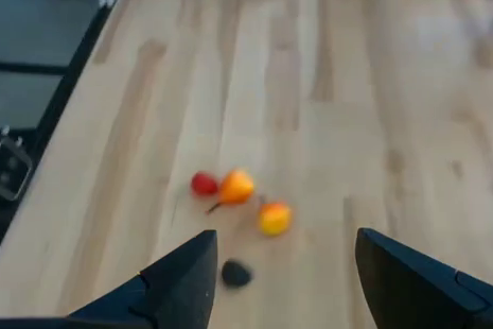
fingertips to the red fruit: 23.5 cm
